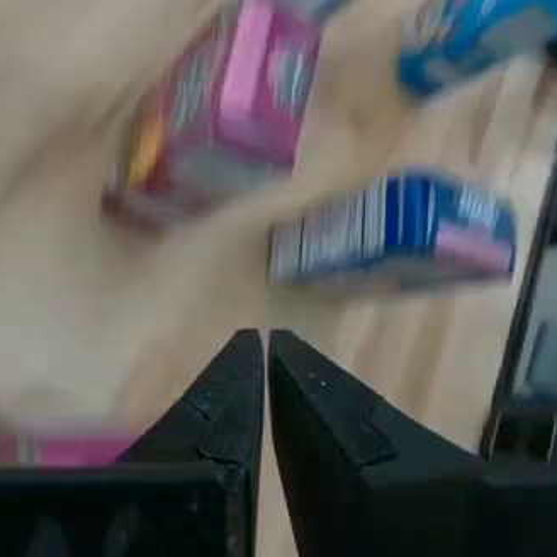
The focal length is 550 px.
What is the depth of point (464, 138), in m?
0.491
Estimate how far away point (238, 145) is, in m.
0.210
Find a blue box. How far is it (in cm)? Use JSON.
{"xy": [420, 233], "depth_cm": 25.3}
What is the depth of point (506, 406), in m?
0.442
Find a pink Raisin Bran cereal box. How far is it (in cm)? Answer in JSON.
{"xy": [216, 133], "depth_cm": 20.6}
